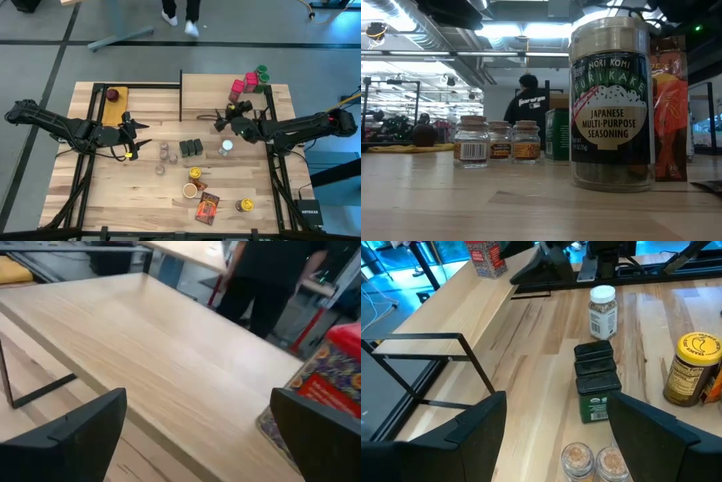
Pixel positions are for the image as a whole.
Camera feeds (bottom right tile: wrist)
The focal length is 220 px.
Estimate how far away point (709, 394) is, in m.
0.30
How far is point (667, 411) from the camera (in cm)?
33.1
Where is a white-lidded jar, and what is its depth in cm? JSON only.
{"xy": [602, 309], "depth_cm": 40.9}
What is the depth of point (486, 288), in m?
0.44
